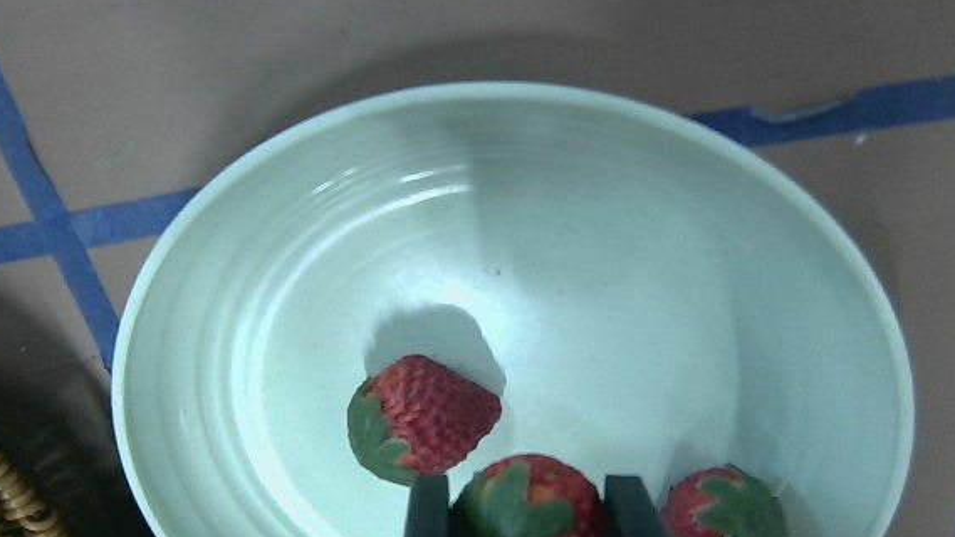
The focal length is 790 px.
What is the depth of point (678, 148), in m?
0.160
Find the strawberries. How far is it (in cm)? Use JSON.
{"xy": [526, 536], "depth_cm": 13.7}
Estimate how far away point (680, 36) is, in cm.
16.6
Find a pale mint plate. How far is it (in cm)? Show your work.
Location: (594, 262)
Endpoints: (115, 350), (901, 341)
Size in the image = sqrt((901 - 115)^2 + (350 - 341)^2) = 786 px
Actual size: about 17.6 cm
Distance from the camera = focal length * actual size / size in the image = 790 * 17.6 / 786 = 17.7 cm
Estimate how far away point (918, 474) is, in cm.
22.1
